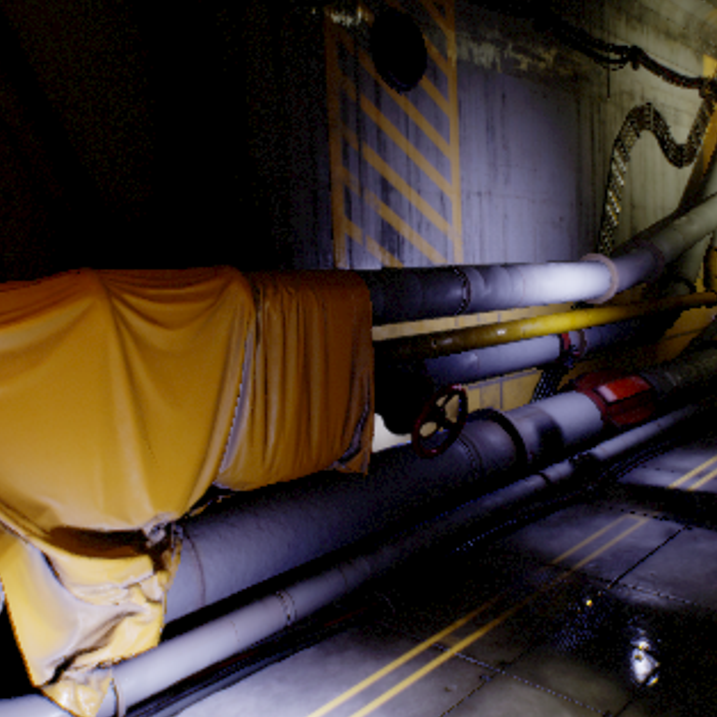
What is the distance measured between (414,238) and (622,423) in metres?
3.54

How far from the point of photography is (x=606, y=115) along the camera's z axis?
11.0 metres

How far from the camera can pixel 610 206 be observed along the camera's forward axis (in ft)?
36.6

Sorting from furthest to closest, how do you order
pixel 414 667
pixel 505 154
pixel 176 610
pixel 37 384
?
pixel 505 154 → pixel 176 610 → pixel 414 667 → pixel 37 384

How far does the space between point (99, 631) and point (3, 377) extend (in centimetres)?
149

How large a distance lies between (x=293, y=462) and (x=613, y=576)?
103 inches

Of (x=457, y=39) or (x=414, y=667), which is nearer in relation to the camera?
(x=414, y=667)

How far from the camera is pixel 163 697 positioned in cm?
440

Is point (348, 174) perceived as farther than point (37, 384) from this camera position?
Yes

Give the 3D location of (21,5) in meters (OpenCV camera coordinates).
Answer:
(-2.30, -2.46, 5.21)

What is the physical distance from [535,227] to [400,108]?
2.94 metres

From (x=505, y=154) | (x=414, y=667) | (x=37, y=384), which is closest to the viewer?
(x=37, y=384)

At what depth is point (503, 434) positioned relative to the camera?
749cm

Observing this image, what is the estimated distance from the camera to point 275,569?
544 cm

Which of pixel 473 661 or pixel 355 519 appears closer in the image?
pixel 473 661

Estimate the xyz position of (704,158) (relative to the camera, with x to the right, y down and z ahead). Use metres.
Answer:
(7.06, -4.09, 13.99)

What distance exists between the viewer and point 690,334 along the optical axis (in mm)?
13891

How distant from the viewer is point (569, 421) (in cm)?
830

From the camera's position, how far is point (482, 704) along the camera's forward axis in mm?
4157

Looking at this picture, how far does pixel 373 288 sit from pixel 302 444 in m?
1.38

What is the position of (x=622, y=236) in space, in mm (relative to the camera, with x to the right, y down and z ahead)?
(4400, -2050, 11628)

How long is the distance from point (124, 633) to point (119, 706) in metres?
0.36

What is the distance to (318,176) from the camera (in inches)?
280
